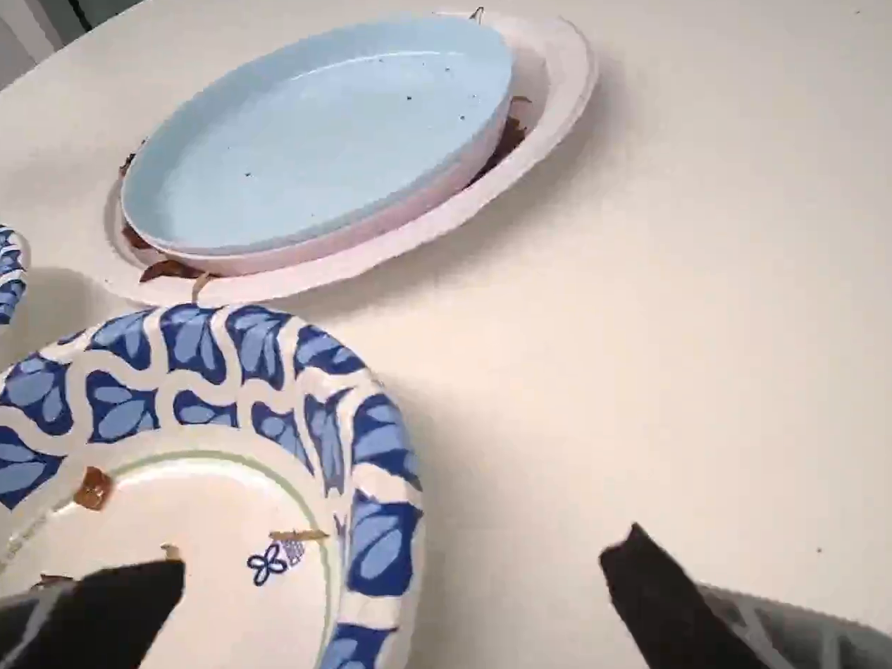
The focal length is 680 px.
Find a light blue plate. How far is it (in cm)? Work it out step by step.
Position in the image: (334, 125)
Edges: (124, 210), (511, 60)
Size in pixels = sqrt((511 - 124)**2 + (210 - 60)**2) = 415 px
True size ~ 18.4 cm
Depth = focal length * true size / size in pixels = 680 * 18.4 / 415 = 30.1 cm
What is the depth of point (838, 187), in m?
0.224
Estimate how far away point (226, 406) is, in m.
0.212
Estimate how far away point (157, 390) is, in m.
0.218
